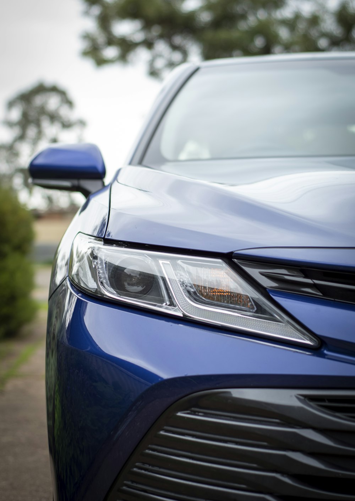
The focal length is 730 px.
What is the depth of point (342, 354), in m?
1.403
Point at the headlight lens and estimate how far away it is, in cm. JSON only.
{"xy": [179, 287], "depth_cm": 154.9}
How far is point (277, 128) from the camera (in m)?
2.521
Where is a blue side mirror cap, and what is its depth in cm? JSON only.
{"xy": [68, 168], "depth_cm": 218.9}
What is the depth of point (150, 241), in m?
1.588
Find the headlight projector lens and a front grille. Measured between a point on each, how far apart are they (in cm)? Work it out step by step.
Headlight projector lens: at (131, 278), depth ≈ 158.2 cm
Front grille: at (304, 280), depth ≈ 148.4 cm
Difference across the image ≈ 35.8 cm
Depth difference = 158.2 − 148.4 = 9.8 cm
Total distance = √(difference across the image² + depth difference²) = √(35.8² + 9.8²) = 37.1 cm
